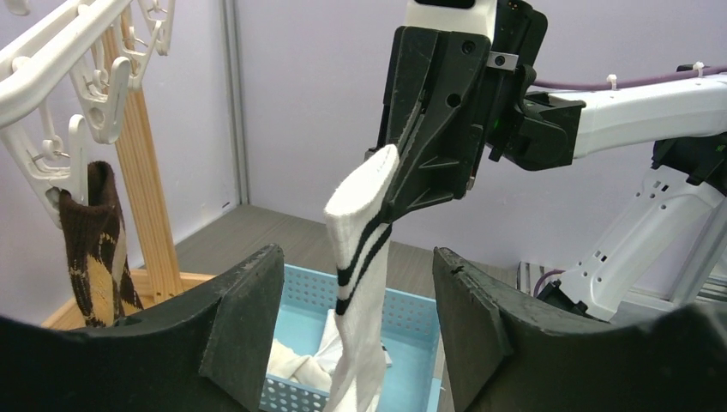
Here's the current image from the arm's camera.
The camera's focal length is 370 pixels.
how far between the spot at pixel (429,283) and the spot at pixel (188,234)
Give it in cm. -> Estimated: 55.0 centimetres.
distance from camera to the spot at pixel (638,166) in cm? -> 67.0 centimetres.
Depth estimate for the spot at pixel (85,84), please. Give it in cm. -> About 20.7 centimetres from the camera.
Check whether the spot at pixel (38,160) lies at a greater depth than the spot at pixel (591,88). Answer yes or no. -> No.
